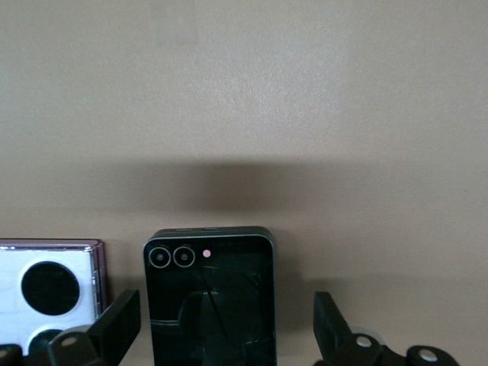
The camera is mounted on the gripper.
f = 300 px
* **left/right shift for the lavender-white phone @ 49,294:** Left: 9.8 cm
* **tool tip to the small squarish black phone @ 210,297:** 1.2 cm
